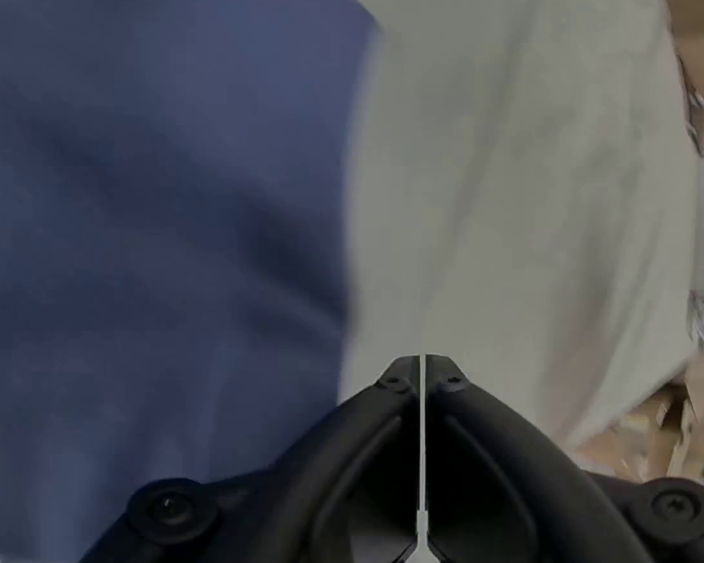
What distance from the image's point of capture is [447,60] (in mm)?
124

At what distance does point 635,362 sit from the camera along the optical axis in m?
0.298

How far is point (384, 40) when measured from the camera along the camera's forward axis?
11.1 cm

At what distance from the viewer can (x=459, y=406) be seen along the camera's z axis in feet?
0.265

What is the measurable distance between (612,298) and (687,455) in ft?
4.503

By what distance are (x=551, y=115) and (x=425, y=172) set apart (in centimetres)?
10.0

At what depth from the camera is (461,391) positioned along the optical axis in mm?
85

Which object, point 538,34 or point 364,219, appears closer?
point 364,219

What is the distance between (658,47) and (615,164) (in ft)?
0.843

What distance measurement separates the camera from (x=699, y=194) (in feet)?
1.400

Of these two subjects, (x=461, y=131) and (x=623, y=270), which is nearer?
(x=461, y=131)

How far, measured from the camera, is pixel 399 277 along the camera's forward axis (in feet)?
0.438

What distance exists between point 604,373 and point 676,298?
27.3 cm

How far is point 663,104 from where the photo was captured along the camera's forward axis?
10.99 inches

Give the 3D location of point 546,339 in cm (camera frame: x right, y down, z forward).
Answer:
(11.1, 3.8, 19.3)

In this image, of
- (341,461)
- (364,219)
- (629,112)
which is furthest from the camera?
(629,112)

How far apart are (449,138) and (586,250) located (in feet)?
0.459

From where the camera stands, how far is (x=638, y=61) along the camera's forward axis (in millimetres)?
229

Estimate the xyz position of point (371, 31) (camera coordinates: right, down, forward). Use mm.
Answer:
(4, -87, 108)

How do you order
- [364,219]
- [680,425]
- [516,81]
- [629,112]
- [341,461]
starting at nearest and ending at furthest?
[341,461]
[364,219]
[516,81]
[629,112]
[680,425]

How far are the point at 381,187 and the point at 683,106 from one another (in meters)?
0.566

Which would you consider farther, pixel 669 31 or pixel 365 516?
pixel 669 31

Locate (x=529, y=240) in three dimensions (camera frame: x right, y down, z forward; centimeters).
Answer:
(8.9, -1.9, 16.9)
